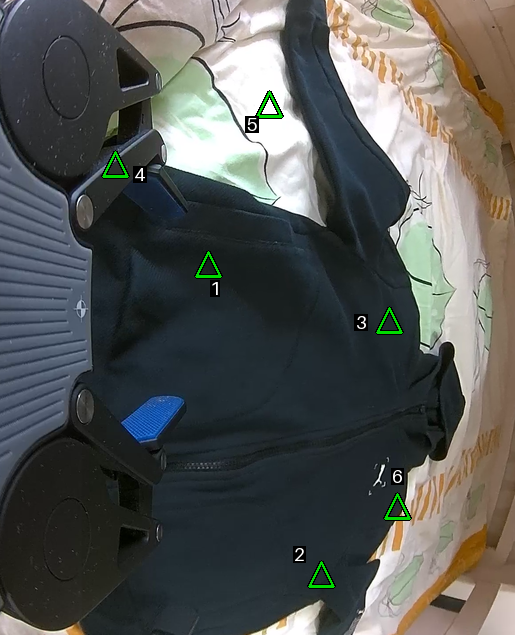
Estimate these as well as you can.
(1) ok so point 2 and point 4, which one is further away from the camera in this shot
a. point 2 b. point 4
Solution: a
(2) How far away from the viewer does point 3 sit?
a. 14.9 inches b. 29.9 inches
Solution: a
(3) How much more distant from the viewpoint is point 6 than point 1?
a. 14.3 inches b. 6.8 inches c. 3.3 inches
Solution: b
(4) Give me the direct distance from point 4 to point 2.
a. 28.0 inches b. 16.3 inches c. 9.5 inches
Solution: b
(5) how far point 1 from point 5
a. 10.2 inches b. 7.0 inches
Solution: b
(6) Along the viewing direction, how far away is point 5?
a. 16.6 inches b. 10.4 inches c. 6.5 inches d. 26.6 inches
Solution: b
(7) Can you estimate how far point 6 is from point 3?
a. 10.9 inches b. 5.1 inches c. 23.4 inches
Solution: a
